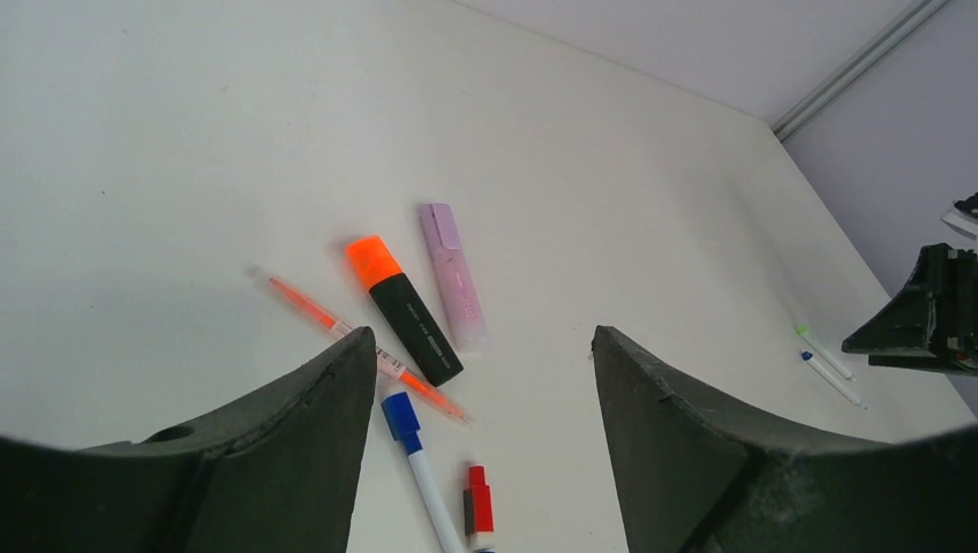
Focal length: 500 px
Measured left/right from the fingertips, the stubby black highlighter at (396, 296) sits 5.8 cm left.
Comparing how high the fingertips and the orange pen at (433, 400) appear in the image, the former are higher.
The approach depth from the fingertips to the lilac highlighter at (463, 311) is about 11.3 cm.
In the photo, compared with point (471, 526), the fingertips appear higher.
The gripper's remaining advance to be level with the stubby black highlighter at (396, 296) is 10.7 cm.
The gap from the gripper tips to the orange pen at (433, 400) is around 16.4 cm.
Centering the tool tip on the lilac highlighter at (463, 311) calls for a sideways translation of 1.7 cm left.
